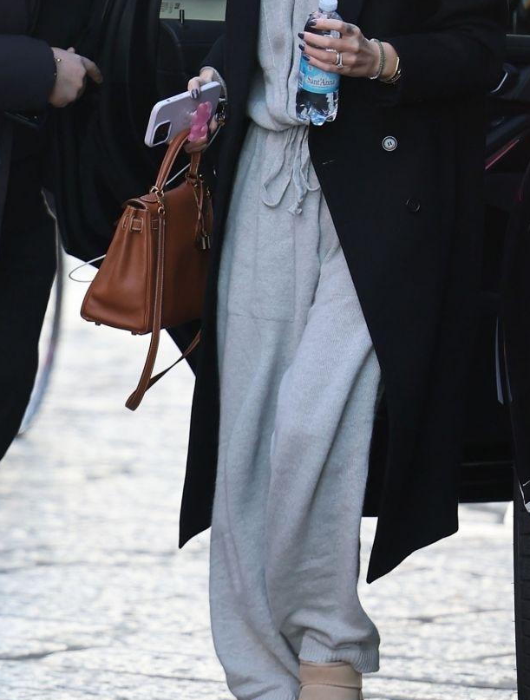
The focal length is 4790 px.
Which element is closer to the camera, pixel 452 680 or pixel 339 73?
pixel 339 73

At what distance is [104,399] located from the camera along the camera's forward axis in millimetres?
16266

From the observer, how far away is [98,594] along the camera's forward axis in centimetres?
1136

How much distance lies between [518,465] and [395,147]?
1053 mm

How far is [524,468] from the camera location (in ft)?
23.6

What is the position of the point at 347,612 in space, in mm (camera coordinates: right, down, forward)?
(145, 461, 8417)

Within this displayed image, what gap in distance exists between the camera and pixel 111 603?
1120 cm

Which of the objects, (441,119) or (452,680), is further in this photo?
(452,680)

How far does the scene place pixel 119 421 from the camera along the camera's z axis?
1551 cm

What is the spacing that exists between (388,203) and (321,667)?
856 mm

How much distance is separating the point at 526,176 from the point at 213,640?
170 cm

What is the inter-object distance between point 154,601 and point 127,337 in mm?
7667

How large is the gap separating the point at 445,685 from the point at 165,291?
5.10 ft

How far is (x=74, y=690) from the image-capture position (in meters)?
9.77

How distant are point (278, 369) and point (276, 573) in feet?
1.19

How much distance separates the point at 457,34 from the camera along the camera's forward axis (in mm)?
8174

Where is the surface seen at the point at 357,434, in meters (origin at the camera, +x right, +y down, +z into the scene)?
(0.16, 0.15, 8.29)

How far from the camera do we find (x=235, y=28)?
8.29 metres

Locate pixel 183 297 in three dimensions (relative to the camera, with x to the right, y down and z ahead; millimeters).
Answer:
(-148, -94, 8680)

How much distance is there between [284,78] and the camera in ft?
27.0
